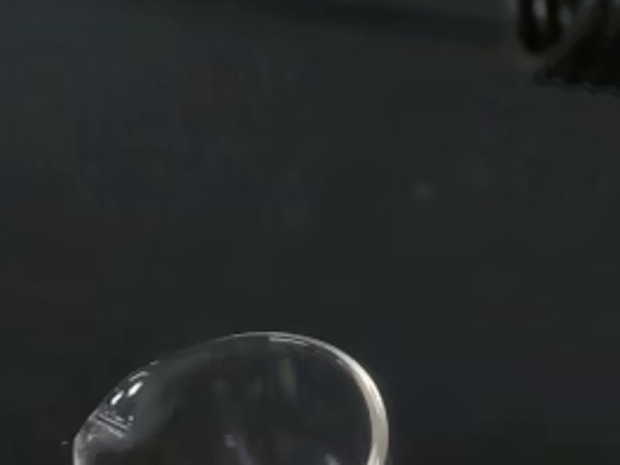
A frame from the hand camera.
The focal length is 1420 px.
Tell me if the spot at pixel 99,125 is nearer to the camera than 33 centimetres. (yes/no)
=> no
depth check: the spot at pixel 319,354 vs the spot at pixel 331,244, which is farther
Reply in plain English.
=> The spot at pixel 331,244 sits farther back.
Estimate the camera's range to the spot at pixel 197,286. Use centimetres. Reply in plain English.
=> Around 49.4 centimetres.
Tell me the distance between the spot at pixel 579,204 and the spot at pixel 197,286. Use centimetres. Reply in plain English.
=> 13.3 centimetres
